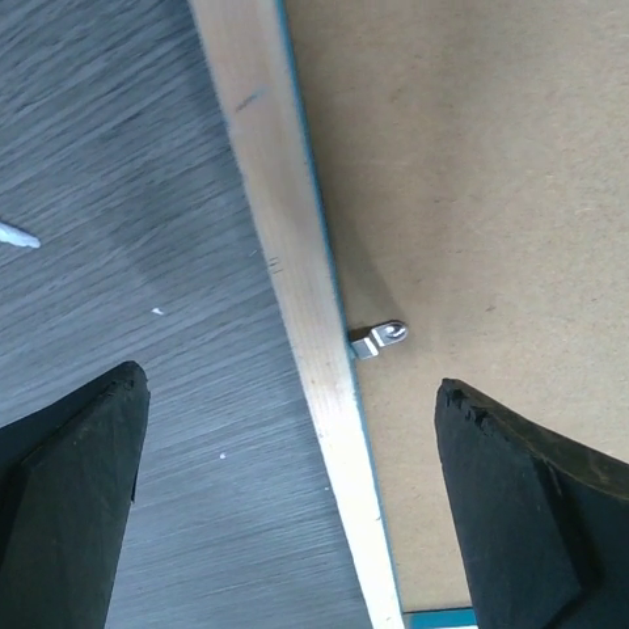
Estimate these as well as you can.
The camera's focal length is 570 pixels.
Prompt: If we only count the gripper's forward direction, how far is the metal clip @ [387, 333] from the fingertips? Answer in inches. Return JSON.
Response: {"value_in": 0.9}

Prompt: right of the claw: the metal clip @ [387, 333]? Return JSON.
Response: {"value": true}

